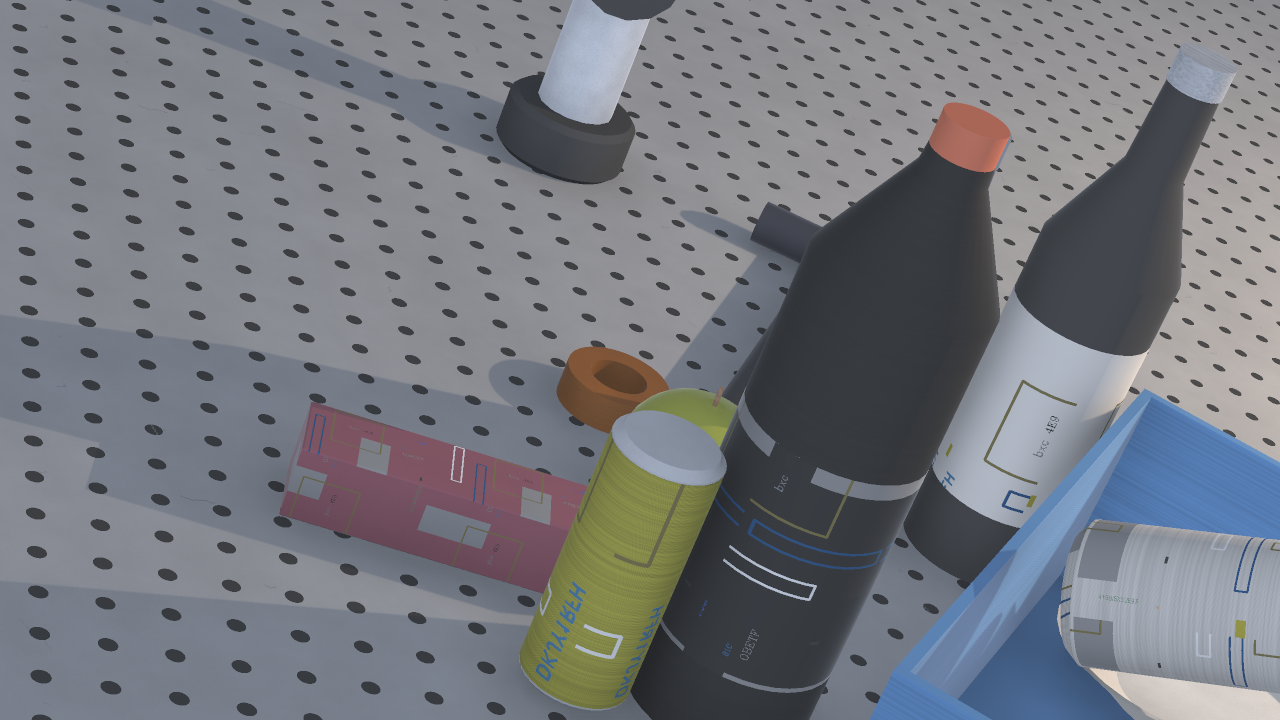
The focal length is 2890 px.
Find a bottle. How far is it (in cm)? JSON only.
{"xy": [834, 437], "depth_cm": 122.6}
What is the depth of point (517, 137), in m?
1.765
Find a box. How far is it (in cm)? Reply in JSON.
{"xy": [429, 498], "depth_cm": 134.1}
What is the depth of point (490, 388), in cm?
151.8
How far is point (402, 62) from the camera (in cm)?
183.6
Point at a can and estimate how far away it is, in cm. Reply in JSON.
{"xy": [621, 560], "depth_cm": 125.3}
